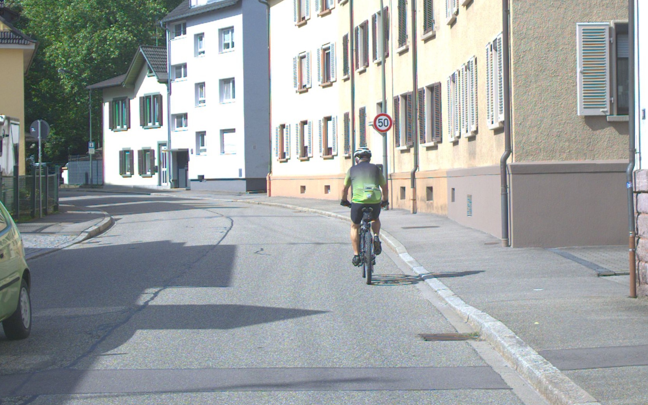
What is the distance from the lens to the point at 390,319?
43.7 feet

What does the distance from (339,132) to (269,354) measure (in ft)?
140

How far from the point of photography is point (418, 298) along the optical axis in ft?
50.8

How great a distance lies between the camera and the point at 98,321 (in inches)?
521

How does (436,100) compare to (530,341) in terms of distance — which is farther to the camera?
(436,100)

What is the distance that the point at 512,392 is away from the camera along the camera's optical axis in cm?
907

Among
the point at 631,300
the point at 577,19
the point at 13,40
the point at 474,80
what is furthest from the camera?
the point at 13,40

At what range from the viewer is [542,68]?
2206cm

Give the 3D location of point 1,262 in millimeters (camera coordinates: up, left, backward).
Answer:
(-481, 2589, -10685)

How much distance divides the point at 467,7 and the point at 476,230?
6428 mm

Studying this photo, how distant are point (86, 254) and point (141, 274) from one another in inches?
271

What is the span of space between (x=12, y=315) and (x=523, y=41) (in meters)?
13.1

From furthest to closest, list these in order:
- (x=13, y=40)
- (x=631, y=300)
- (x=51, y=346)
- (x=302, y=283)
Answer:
(x=13, y=40) > (x=302, y=283) > (x=631, y=300) > (x=51, y=346)

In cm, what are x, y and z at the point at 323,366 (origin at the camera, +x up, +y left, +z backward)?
(-124, 1, -1018)

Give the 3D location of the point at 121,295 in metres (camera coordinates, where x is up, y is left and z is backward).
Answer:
(-1.12, 2.44, -16.07)

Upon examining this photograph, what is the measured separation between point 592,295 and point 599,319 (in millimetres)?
3017

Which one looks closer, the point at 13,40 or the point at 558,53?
the point at 558,53

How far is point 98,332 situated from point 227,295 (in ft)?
11.4

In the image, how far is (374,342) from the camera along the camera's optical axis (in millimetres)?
11591

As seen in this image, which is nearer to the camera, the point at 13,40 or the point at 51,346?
the point at 51,346

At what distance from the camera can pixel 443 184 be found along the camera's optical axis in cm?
3506

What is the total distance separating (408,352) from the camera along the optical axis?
11.0 m

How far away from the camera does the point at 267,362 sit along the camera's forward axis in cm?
1038
